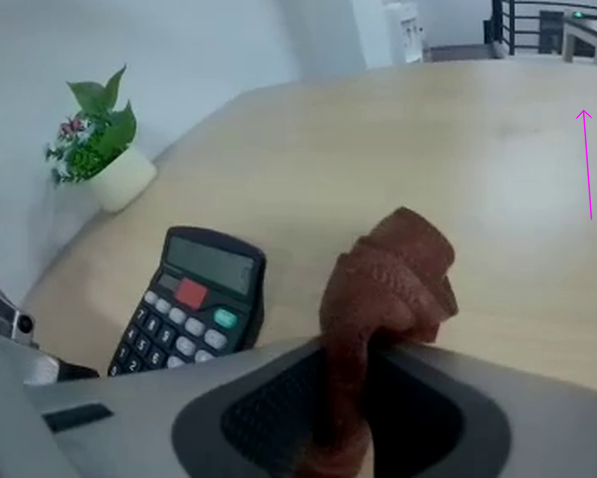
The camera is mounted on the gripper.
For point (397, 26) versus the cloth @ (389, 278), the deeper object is point (397, 26).
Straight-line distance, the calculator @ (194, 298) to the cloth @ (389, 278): 14 centimeters.
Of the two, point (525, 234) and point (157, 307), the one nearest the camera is point (525, 234).
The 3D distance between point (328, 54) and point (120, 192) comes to 100 centimeters.
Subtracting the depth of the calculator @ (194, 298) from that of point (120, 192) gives 24 centimeters.
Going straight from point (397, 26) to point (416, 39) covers 25 centimeters.
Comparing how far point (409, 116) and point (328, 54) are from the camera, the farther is point (328, 54).
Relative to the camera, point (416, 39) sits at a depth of 132 centimeters.
